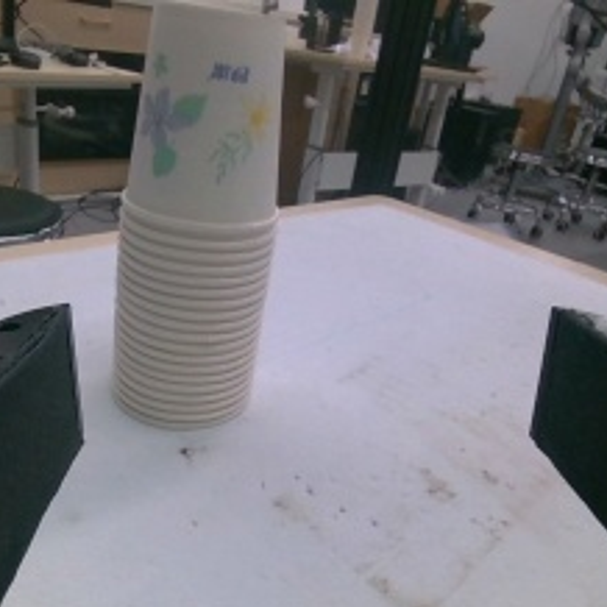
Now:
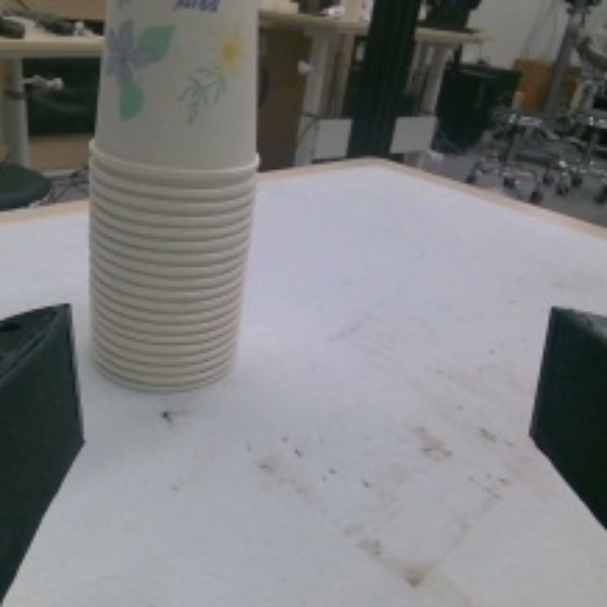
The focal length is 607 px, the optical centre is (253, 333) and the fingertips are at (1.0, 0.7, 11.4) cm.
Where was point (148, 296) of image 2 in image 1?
[171, 338]
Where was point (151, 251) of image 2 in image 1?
[176, 298]
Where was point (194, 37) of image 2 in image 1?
[225, 105]
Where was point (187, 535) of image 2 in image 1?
[207, 569]
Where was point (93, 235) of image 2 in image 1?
[120, 279]
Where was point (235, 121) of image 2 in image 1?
[259, 179]
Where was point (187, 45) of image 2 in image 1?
[219, 112]
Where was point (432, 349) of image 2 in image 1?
[437, 391]
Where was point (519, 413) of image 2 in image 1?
[519, 453]
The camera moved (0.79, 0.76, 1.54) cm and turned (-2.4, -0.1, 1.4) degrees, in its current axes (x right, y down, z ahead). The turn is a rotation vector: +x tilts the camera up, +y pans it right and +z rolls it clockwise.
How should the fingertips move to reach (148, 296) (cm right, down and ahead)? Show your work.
In image 1: (171, 338)
Lens distortion: small
With the camera's turn undone = (171, 338) rotated by (2.4, 0.1, -1.4) degrees = (172, 315)
Parallax in x = 172 − 148 = 24 px
Pixels from centre = 172 − 253 = -81 px
Depth = (focal length × move right − pixels from centre × move ahead) / parallax = (607 × 0.79 − (-81) × 1.54) / 24 = (479.53 − (-124.74)) / 24 = 604.27 / 24 = 25.2 cm
Right of the camera = (x − centre x) × depth / focal length = (148 − 253) × 25.2 / 607 = -4.4 cm
Down from the camera = (y − centre y) × depth / focal length = (296 − 333) × 25.2 / 607 = -1.5 cm
Offset = (right, down, depth) − fingertips = (-4.4, -1.5, 25.2) − (1.0, 0.7, 11.4) = (-5.4, -2.2, 13.8) cm
If I closed now, would that point be between the fingertips? no
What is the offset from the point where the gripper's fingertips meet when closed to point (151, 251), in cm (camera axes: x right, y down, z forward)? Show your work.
In image 1: (176, 298)
Lens distortion: small
With the camera's turn undone = (176, 298) rotated by (2.4, 0.1, -1.4) degrees = (176, 274)
Parallax in x = 176 − 151 = 25 px
Pixels from centre = 176 − 253 = -77 px
Depth = (focal length × move right − pixels from centre × move ahead) / parallax = (607 × 0.79 − (-77) × 1.54) / 25 = (479.53 − (-118.58)) / 25 = 598.11 / 25 = 23.9 cm
Right of the camera = (x − centre x) × depth / focal length = (151 − 253) × 23.9 / 607 = -4.0 cm
Down from the camera = (y − centre y) × depth / focal length = (251 − 333) × 23.9 / 607 = -3.2 cm
Offset = (right, down, depth) − fingertips = (-4.0, -3.2, 23.9) − (1.0, 0.7, 11.4) = (-5.0, -3.9, 12.5) cm
If I closed now, would that point be between the fingertips? no
